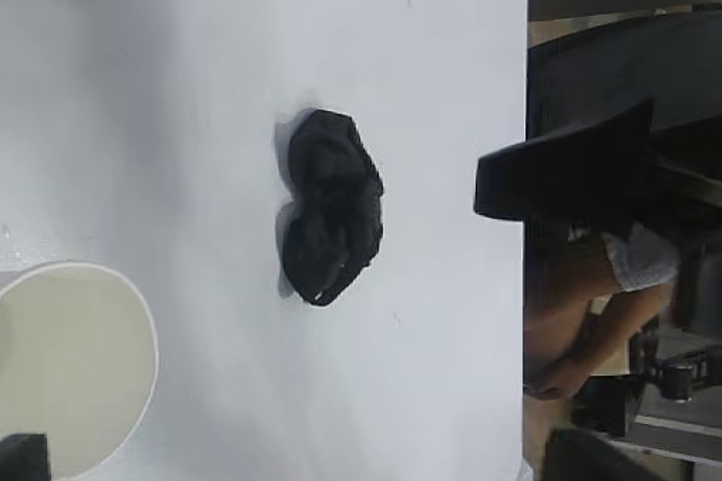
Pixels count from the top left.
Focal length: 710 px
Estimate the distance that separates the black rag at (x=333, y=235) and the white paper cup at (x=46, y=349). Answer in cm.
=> About 19.4cm
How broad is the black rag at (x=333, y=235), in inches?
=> About 2.1in
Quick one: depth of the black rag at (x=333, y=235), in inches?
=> About 16.4in
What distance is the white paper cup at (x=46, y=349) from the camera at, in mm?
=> About 275mm
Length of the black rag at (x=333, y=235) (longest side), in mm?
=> About 116mm
